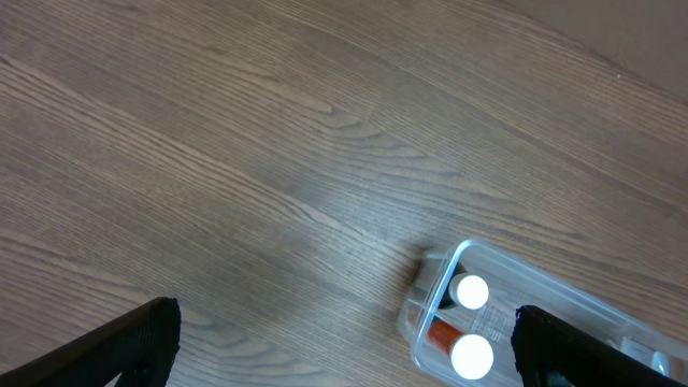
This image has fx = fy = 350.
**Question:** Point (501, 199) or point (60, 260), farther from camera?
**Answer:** Point (501, 199).

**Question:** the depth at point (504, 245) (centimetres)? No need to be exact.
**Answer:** 44 cm.

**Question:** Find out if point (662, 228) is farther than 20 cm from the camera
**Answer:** Yes.

